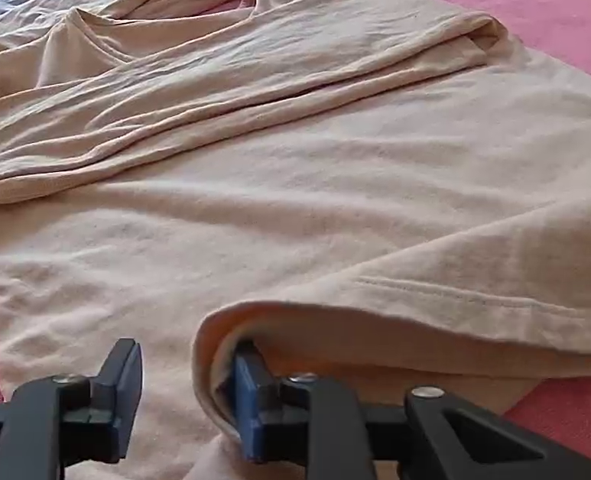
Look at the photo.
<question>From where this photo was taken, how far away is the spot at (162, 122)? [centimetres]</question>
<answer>30.0 cm</answer>
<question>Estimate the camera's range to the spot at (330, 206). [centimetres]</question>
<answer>24.1 cm</answer>
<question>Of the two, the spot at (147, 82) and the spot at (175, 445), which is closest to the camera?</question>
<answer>The spot at (175, 445)</answer>
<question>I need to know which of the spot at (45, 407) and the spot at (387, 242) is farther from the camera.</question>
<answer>The spot at (387, 242)</answer>
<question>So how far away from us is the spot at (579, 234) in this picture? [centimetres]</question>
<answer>17.9 cm</answer>
